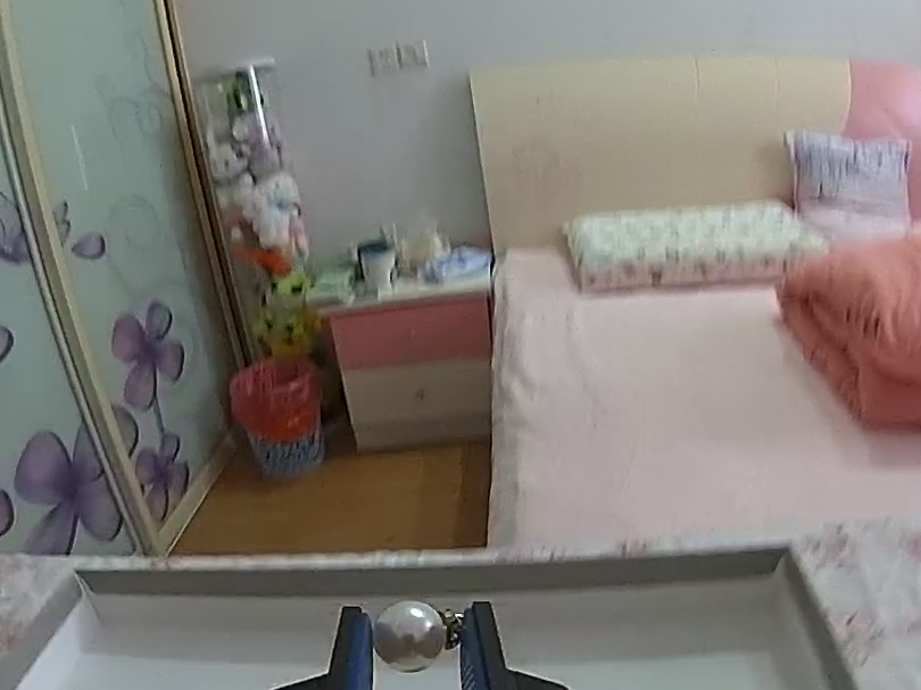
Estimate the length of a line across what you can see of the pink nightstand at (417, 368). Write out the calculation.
Actual size ≈ 45.4 cm
Opposite edges: (408, 285), (426, 443)
Size in the image = √((426 − 408)² + (443 − 285)²) = 159 px
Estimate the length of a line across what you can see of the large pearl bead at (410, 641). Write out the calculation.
Actual size ≈ 1.3 cm
Opposite edges: (410, 601), (410, 672)
Size in the image = 672 − 601 = 71 px
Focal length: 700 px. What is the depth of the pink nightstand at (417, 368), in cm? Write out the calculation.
Distance = focal length × actual size ÷ size in the image = 700 × 45.4 ÷ 159 = 199.9 cm
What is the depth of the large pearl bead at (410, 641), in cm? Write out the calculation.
Distance = focal length × actual size ÷ size in the image = 700 × 1.3 ÷ 71 = 12.8 cm
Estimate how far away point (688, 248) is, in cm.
154.8
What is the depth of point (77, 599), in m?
0.309
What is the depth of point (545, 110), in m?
1.814
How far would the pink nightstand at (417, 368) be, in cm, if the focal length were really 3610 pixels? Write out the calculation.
Distance = focal length × actual size ÷ size in the image = 3610 × 45.4 ÷ 159 = 1030.8 cm
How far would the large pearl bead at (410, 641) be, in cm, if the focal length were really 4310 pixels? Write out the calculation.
Distance = focal length × actual size ÷ size in the image = 4310 × 1.3 ÷ 71 = 78.9 cm
